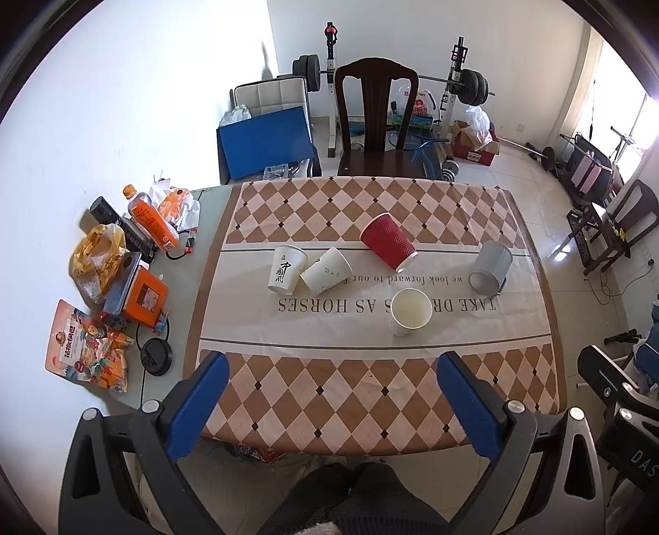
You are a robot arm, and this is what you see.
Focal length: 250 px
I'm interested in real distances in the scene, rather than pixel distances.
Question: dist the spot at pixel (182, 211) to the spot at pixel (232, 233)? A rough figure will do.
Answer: 23 centimetres

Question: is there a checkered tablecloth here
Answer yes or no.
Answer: Yes

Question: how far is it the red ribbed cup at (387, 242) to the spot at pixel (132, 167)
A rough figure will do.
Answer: 78 centimetres

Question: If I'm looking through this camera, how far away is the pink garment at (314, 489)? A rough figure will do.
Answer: No pink garment in view

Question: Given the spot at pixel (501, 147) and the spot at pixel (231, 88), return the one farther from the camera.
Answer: The spot at pixel (501, 147)

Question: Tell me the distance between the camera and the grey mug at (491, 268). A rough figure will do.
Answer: 47 centimetres

